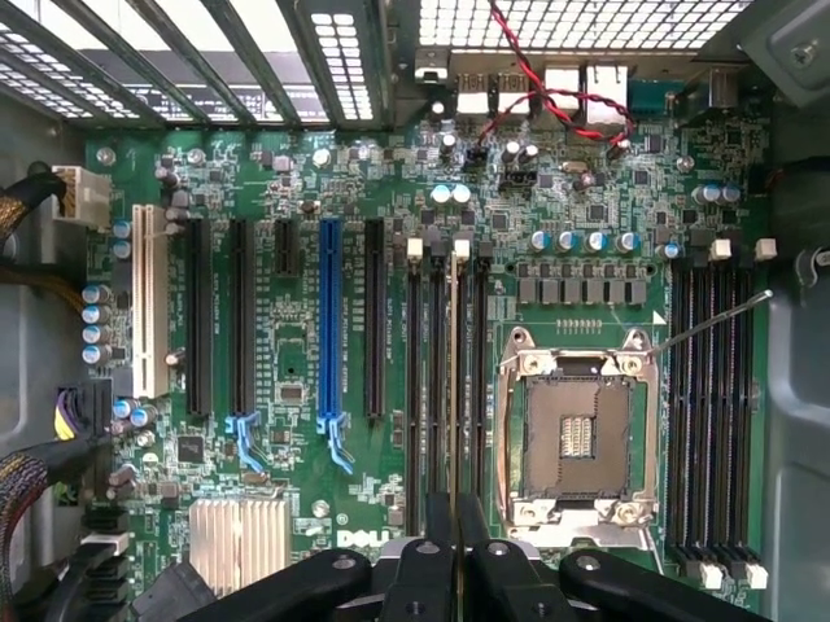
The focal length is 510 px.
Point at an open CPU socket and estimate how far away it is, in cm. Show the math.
Pixel: (579, 434)
Endpoints: (494, 437), (657, 440)
Apparent size = sqrt((657 - 494)**2 + (440 - 437)**2) = 163 px
Real size ~ 7.9 cm
Depth = focal length * real size / apparent size = 510 * 7.9 / 163 = 24.7 cm
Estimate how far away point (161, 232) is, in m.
0.228
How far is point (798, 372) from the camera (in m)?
0.231
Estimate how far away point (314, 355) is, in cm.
24.2
